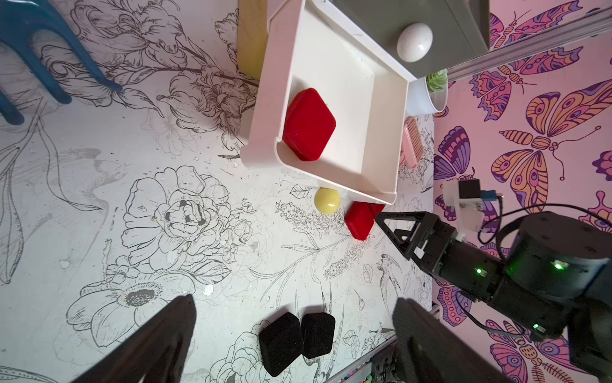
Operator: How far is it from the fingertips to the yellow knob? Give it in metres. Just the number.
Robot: 0.145
